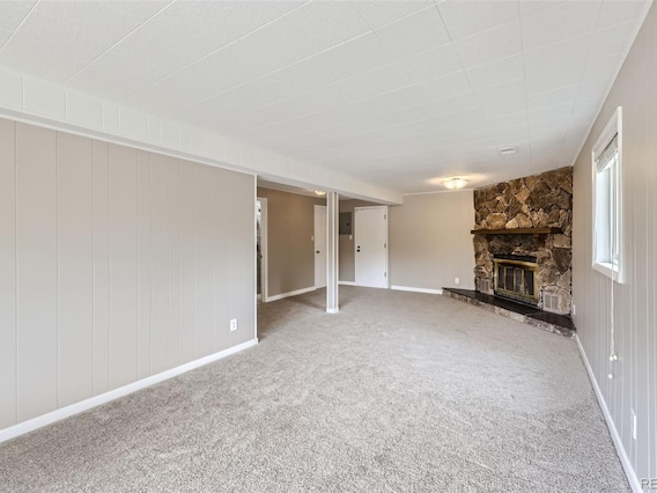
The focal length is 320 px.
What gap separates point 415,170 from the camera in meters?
4.47

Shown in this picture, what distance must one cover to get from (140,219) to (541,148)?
402cm

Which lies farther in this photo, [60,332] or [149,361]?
[149,361]

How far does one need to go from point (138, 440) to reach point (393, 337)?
2752 mm

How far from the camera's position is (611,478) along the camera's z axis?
155 centimetres

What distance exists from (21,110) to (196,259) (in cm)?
159

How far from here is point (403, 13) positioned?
1345 mm

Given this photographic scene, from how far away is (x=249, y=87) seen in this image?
205 centimetres

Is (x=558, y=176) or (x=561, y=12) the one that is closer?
(x=561, y=12)

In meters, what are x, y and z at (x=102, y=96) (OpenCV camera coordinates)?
(-1.54, -1.02, 2.24)

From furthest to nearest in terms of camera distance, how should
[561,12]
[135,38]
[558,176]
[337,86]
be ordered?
1. [558,176]
2. [337,86]
3. [135,38]
4. [561,12]

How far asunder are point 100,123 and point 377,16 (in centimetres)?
205

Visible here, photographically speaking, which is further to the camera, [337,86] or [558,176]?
[558,176]

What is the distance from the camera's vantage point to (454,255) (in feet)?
21.0

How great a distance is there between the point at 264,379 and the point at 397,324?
2.25m

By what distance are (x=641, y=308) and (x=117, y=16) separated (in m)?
2.72

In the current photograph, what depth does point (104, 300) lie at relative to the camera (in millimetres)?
2513

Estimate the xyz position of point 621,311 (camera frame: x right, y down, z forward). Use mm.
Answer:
(1693, 377, 1734)

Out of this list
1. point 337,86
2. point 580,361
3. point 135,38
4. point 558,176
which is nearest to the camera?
point 135,38

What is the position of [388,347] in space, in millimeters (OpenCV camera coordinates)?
(685, 1151, 3558)

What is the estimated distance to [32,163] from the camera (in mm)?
2165

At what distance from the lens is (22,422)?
2.14m

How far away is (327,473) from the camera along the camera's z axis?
1683 mm
